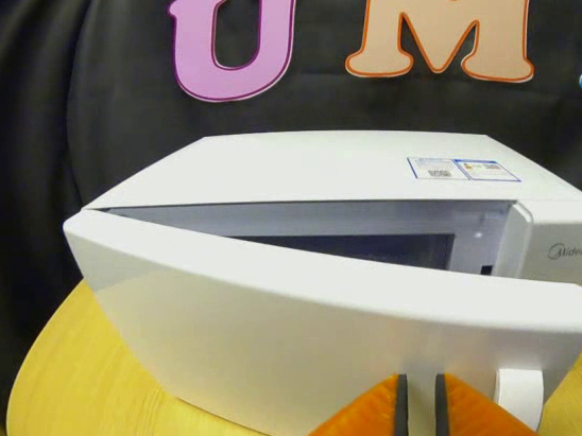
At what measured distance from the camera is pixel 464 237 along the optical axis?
209 mm

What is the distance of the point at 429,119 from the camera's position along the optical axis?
55.0cm

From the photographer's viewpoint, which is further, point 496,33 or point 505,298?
point 496,33

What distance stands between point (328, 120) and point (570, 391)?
0.61 m

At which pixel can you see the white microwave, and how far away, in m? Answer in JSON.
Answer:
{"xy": [336, 174], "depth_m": 0.259}

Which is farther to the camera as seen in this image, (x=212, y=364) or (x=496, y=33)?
(x=496, y=33)

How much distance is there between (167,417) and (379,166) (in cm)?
38.4

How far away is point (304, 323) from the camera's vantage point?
0.14 metres

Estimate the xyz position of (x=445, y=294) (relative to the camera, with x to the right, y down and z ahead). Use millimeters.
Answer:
(58, 34, 117)

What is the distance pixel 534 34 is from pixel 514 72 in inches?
4.11

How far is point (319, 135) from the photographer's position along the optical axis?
404mm

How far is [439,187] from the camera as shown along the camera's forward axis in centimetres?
21.8

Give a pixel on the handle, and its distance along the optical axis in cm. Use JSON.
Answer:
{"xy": [519, 395], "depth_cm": 9.9}

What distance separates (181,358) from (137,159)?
631 mm

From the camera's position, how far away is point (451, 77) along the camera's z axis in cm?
50.5

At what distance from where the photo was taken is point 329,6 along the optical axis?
0.50m

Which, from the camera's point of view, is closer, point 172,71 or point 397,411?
point 397,411

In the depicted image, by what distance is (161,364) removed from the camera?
0.829ft

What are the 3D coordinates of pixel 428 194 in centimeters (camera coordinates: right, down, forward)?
(8.9, -1.8, 20.7)
